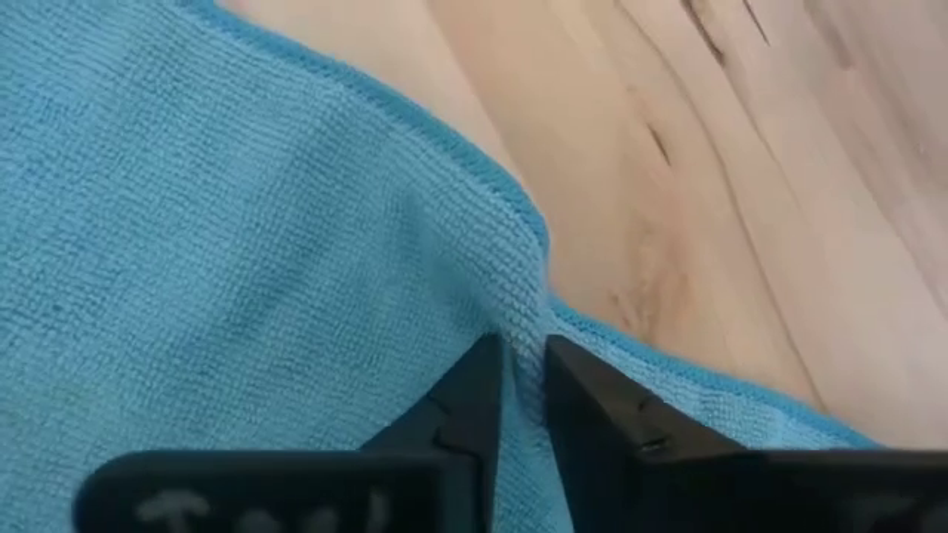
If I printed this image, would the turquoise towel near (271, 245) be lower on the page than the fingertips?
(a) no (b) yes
(a)
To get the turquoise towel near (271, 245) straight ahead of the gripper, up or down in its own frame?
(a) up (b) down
(a)
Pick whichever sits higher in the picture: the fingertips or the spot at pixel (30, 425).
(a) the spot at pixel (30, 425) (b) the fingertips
(b)
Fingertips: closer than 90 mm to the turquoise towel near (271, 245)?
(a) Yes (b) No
(a)
